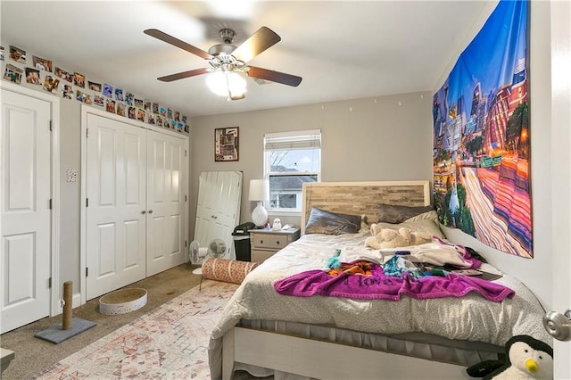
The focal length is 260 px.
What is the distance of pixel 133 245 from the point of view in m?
3.35

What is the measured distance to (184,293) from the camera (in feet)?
9.74

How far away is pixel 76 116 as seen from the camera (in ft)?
8.90

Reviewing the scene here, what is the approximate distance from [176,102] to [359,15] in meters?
2.75

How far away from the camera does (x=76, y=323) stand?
2287mm

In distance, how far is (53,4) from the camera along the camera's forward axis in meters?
1.74

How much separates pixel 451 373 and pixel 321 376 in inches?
24.9

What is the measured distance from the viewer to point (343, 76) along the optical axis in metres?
2.84

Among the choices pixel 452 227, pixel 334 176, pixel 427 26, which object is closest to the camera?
pixel 427 26

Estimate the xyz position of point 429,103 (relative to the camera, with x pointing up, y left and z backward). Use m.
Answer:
(1.09, -1.80, -3.27)

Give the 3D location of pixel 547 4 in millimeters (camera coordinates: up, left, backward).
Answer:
(828, -1166, -1165)

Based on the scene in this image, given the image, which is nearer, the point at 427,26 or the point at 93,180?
the point at 427,26

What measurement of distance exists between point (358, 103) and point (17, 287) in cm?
408

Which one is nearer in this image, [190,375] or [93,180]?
[190,375]

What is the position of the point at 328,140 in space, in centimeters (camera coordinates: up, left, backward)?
(70, -61, -370)

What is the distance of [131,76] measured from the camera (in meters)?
2.82

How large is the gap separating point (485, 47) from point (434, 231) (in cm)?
164

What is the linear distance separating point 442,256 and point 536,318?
0.58 m

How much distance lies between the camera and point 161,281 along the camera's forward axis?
3396 mm

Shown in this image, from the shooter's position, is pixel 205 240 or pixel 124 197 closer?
pixel 124 197

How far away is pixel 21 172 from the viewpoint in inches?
89.0

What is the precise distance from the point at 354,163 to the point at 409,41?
168 cm

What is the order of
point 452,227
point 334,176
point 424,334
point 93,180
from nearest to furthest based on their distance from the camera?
1. point 424,334
2. point 452,227
3. point 93,180
4. point 334,176
